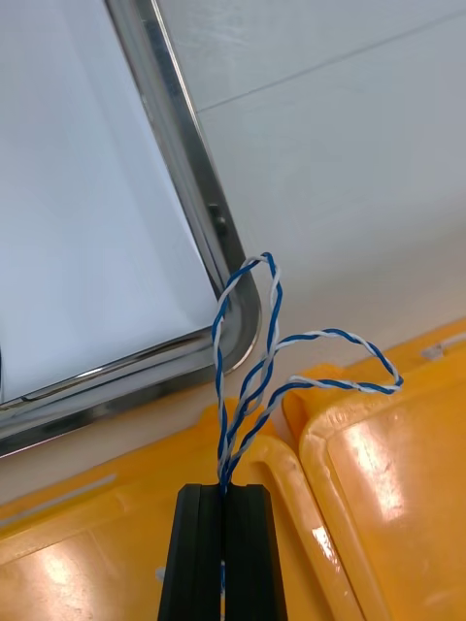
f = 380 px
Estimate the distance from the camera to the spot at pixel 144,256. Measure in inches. 9.2 inches
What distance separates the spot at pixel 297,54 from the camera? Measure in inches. 8.7 inches
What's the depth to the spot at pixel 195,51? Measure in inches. 8.5 inches
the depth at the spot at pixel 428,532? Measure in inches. 11.5 inches
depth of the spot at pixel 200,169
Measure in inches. 7.9 inches
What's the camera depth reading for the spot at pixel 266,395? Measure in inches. 10.3 inches
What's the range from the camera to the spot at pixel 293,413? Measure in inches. 10.0 inches
